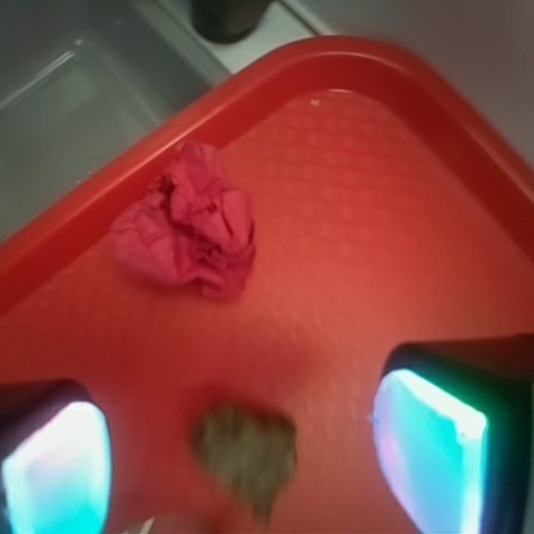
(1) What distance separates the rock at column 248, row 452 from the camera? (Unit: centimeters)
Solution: about 10.7 centimeters
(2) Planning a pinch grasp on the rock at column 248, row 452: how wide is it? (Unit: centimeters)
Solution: about 3.1 centimeters
